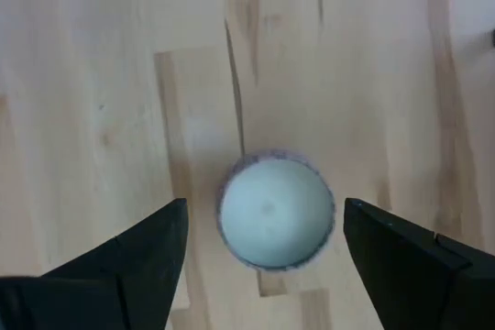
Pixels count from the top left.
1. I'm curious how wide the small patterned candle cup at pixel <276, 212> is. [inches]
2.3 inches.
